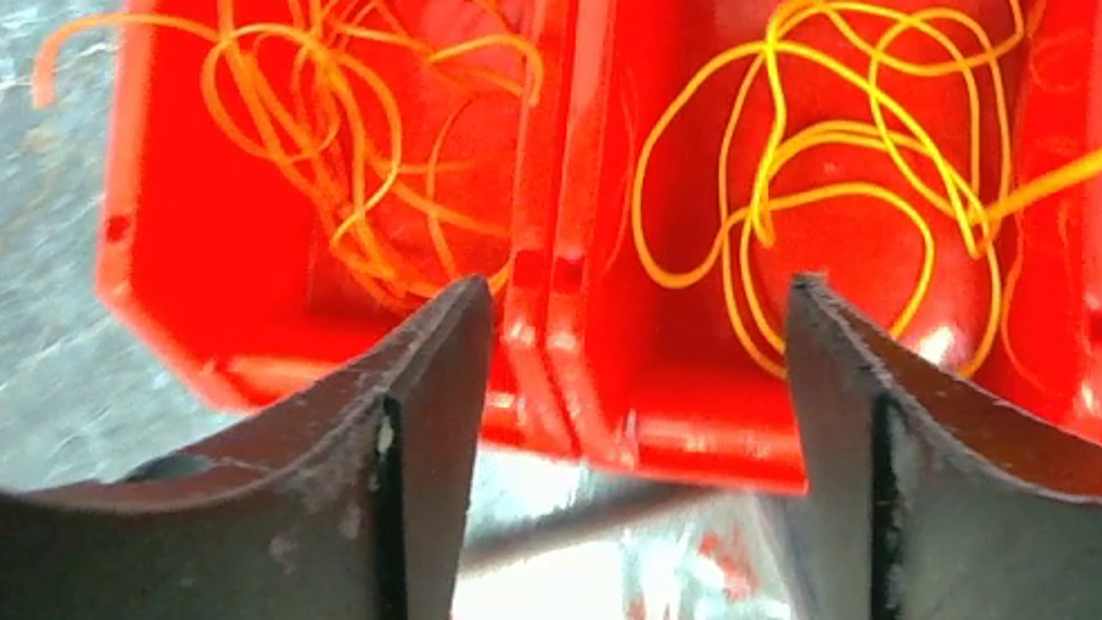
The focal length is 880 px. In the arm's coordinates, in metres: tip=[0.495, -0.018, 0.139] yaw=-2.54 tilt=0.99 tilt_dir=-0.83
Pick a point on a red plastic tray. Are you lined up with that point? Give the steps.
Red plastic tray: at (216, 269)
Where the gripper would land if it went straight down: (719, 289)
Offset right in the image ≈ -0.137 m
Offset up in the image ≈ 0.008 m
Image right, in the arm's axes = (cos(yaw), sin(yaw)) = (cos(-2.54), sin(-2.54)) = (-0.824, -0.566)
Image up, in the arm's axes = (-sin(yaw), cos(yaw)) = (0.566, -0.824)
Move = offset right × image right + offset up × image up = -0.137 × (-0.824, -0.566) + 0.008 × (0.566, -0.824) = (0.117, 0.071) m
New position = tip + move = (0.495, -0.018) + (0.117, 0.071) = (0.612, 0.053) m
Length of the move = √(0.117² + 0.071²) = 0.137 m
Lined up (within 0.02 m)? 0.137 ≥ 0.02, so no
